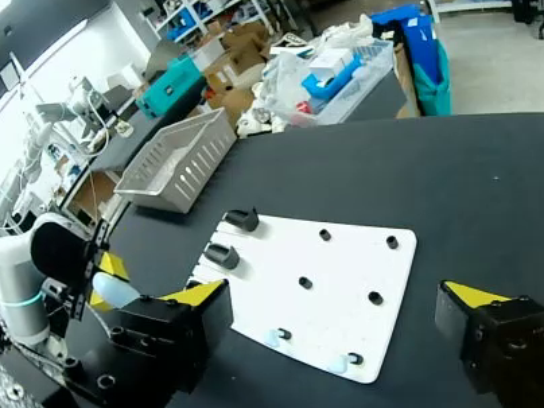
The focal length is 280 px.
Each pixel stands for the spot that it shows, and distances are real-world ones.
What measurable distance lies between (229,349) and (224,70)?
112.89 inches

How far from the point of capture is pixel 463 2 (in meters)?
1.816

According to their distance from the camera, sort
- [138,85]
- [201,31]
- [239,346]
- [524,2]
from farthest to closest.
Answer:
[138,85]
[201,31]
[524,2]
[239,346]

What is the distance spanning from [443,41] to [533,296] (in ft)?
8.314

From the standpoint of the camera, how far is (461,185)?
0.263m

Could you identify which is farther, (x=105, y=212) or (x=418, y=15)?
(x=105, y=212)

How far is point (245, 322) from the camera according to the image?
31.4 centimetres

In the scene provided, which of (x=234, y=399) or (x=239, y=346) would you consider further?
(x=239, y=346)

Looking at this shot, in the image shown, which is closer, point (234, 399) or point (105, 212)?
point (234, 399)

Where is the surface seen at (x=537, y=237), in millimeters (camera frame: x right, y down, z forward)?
(242, 39, 177)

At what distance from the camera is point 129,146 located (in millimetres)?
1408

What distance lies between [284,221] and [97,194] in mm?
3038

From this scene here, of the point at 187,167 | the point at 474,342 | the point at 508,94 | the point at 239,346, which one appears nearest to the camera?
the point at 474,342

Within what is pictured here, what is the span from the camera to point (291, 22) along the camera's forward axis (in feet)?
10.533

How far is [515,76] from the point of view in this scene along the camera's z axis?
116.3cm

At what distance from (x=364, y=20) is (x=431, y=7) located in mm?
2117

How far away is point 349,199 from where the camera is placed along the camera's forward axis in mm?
345

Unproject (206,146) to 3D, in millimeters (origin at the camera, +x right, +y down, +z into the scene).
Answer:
(-140, -118, 579)

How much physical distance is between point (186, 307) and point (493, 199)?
29.4 cm

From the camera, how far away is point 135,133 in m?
1.541

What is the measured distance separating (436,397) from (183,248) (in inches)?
17.28

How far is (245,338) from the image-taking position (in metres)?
0.307

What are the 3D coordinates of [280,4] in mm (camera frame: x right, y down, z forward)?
(-18, -2466, 2927)
